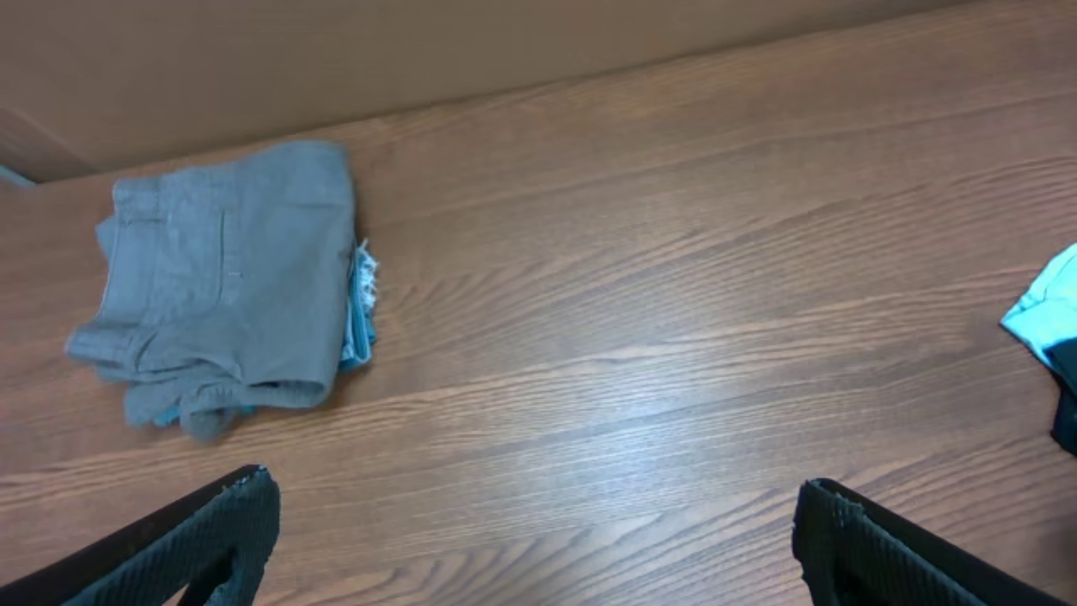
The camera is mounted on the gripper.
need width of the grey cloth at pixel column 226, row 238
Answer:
9.6 inches
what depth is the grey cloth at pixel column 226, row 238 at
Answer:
22.2 inches
